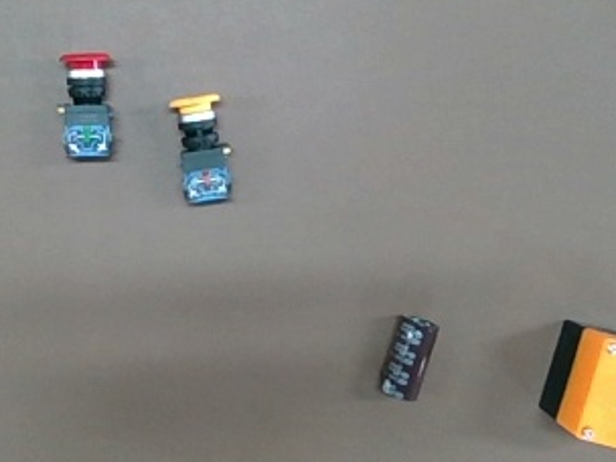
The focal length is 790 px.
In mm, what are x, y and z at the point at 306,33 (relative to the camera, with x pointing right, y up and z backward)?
(-2, 153, -606)

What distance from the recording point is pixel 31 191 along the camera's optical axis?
589mm

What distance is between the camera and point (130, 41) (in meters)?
0.586

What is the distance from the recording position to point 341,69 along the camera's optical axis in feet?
2.016

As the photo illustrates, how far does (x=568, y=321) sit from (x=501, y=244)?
0.277 feet

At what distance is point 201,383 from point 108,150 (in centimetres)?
20.2

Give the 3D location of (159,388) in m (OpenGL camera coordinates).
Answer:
(-0.120, -0.126, -0.625)

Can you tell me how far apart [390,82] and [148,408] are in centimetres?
32.1

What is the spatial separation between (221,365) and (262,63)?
241 mm

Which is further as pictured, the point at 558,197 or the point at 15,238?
the point at 558,197

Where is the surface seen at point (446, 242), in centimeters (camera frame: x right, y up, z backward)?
(10.7, -0.8, -64.5)

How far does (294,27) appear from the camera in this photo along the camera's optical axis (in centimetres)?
60.4

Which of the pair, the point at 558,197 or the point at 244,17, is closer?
the point at 244,17

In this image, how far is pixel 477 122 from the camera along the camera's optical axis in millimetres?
636

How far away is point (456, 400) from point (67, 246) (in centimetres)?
33.7

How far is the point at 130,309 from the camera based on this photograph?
0.613 metres

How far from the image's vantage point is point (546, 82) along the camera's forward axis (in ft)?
2.101

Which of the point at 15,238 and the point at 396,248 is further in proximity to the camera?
the point at 396,248

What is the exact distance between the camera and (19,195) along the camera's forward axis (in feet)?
1.928

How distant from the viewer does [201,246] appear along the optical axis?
615 millimetres

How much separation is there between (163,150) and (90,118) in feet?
0.215
